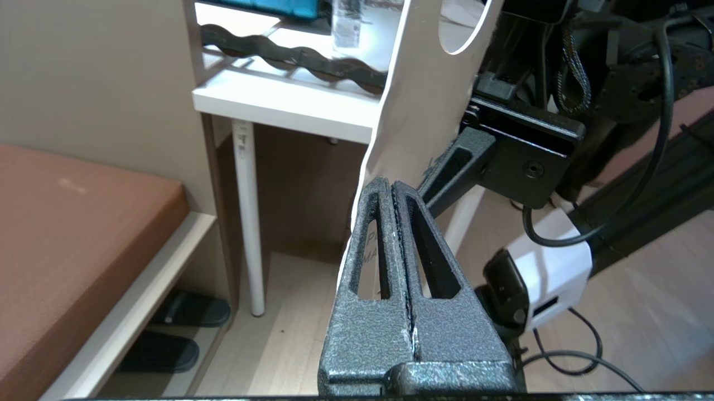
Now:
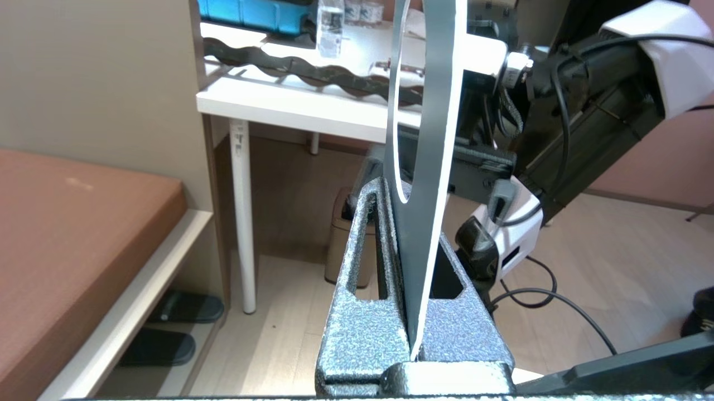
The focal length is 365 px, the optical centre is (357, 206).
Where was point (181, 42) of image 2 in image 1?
[174, 31]
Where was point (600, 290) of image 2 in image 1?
[638, 304]
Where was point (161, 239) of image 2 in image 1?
[158, 247]
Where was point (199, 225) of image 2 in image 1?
[202, 229]
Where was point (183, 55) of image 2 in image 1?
[178, 47]
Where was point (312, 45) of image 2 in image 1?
[328, 32]
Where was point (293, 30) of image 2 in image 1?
[309, 14]
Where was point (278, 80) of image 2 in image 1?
[286, 73]
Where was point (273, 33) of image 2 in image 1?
[287, 17]
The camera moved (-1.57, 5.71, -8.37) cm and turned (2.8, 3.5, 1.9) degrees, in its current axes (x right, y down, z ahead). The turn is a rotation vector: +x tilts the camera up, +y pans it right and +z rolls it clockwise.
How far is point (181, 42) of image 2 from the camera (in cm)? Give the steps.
Same point in image 1: (174, 31)
Lens distortion: small
Without the rotation = (174, 31) rotated by (-2.8, -3.5, -1.9) degrees = (144, 54)
Shift in x = 144 - 181 = -37 px
Pixels from centre = 144 - 357 = -213 px
Depth = (focal length · move right - pixels from centre · move ahead) / shift = (365 · (-1.57) - (-213) · (-8.37)) / (-37) = (-573.05 - 1782.81) / (-37) = -2355.86 / (-37) = 63.7 cm
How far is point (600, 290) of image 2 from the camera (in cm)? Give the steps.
Same point in image 1: (638, 304)
Lens distortion: small
Without the rotation = (638, 304) rotated by (-2.8, -3.5, -1.9) degrees = (611, 310)
Shift in y = 310 - 290 = 20 px
Pixels from centre = 310 - 206 = 104 px
Depth = (focal length · move down - pixels from centre · move ahead) / shift = (365 · 5.71 - 104 · (-8.37)) / 20 = (2084.15 - (-870.48)) / 20 = 2954.63 / 20 = 147.7 cm
